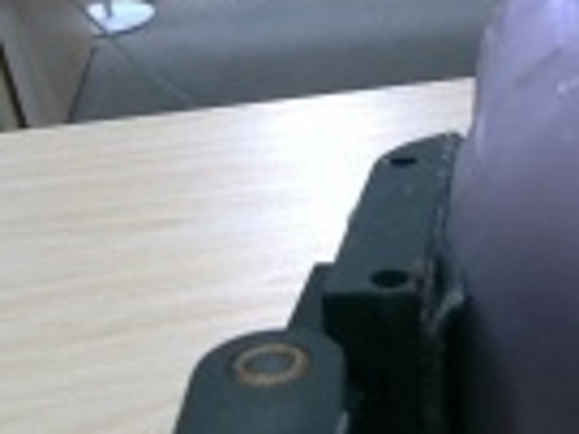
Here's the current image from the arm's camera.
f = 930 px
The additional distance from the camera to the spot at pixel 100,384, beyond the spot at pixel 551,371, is 29.4 cm.
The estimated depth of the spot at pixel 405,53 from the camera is 243.6 cm.
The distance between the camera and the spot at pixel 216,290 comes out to 40.6 cm.
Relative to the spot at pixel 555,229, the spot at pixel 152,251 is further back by 36.5 cm.
